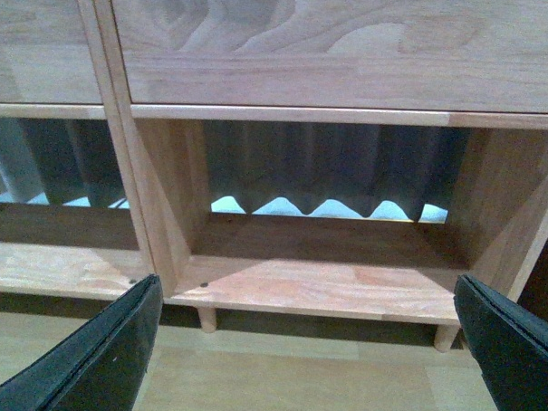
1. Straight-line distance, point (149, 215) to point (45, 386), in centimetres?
Approx. 48.4 centimetres.
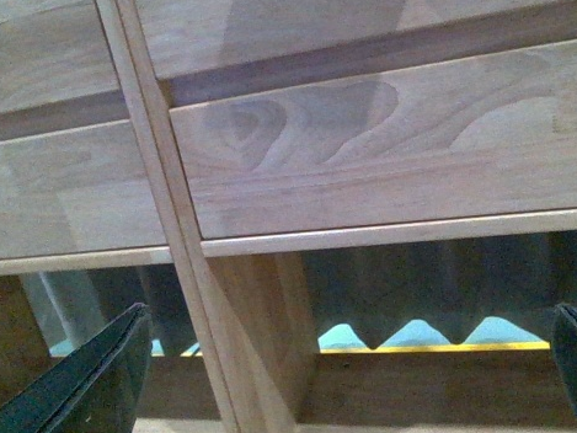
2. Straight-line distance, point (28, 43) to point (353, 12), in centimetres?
Approx. 30.0 centimetres.
